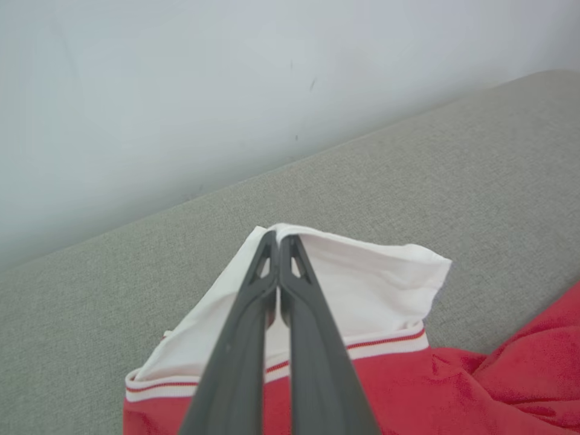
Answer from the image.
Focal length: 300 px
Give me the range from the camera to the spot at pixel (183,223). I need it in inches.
approximately 11.6 in
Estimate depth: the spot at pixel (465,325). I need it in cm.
approximately 22.7 cm
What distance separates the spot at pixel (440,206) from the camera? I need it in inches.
approximately 11.3 in
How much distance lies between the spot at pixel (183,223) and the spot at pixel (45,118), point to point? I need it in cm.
approximately 18.8 cm
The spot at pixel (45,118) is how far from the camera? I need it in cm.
approximately 29.0 cm
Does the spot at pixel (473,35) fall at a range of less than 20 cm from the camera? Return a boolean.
false
